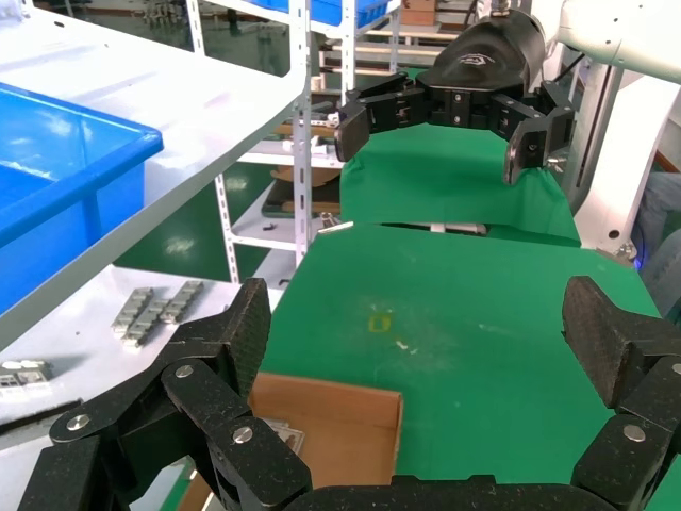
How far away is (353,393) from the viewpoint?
51.7 cm

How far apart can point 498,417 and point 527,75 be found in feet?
1.32

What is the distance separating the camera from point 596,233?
1.93m

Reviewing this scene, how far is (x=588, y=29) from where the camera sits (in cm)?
49.8

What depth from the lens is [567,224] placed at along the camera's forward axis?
128.5 cm

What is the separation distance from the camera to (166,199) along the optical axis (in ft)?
1.36

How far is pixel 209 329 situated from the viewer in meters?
0.13

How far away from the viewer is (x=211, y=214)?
2605 millimetres

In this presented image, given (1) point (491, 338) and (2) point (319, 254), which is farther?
(2) point (319, 254)

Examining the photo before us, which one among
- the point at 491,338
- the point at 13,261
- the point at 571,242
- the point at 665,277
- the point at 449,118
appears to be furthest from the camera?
the point at 665,277

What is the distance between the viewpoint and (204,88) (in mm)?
673

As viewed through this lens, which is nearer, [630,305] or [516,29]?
[516,29]

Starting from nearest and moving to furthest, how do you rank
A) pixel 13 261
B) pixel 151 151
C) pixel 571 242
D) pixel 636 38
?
pixel 13 261 < pixel 151 151 < pixel 636 38 < pixel 571 242

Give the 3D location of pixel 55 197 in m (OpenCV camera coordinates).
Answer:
(-0.170, -0.035, 0.294)

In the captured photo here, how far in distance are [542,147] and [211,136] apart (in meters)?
0.39

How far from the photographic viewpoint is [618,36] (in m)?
0.49

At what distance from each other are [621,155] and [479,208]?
2.613ft

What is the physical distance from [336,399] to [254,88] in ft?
1.52

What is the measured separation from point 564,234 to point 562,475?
95.7 centimetres

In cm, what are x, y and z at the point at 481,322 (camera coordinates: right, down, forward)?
(21.6, 10.2, 69.1)

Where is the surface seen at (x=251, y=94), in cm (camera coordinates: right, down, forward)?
(-12.7, -23.4, 68.8)

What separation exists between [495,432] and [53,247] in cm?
47.5

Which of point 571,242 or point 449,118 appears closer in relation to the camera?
point 449,118
